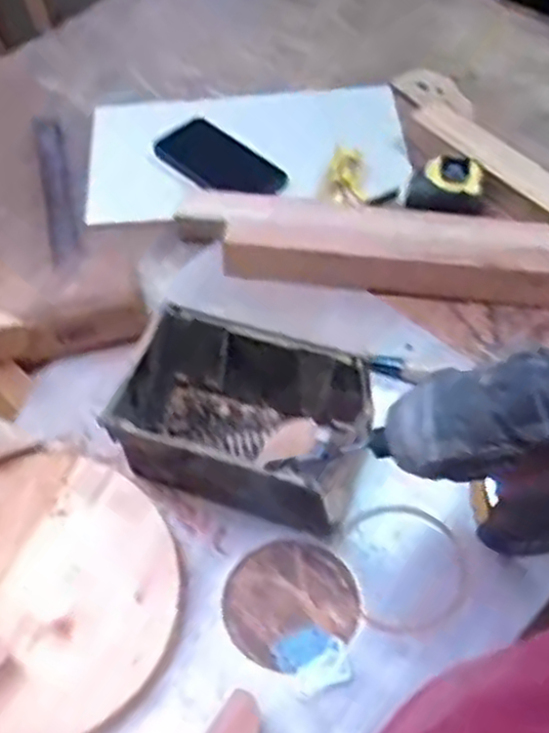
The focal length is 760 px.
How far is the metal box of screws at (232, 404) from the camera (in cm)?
66.1
